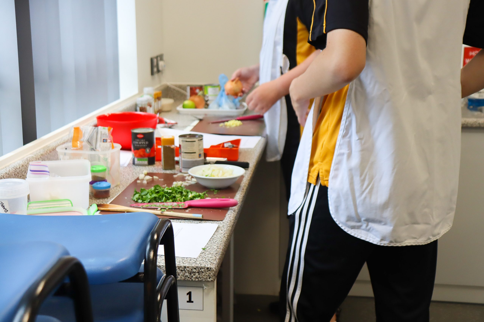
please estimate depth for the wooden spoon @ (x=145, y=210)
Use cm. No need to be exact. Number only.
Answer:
182
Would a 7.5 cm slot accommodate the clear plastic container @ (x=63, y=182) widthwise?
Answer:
No.
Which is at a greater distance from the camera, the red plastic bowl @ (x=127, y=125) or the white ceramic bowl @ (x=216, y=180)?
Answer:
red plastic bowl
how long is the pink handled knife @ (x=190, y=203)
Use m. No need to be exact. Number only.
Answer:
0.29
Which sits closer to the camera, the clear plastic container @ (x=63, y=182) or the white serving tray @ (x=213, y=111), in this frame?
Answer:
clear plastic container
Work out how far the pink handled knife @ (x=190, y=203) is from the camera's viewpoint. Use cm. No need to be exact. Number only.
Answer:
185
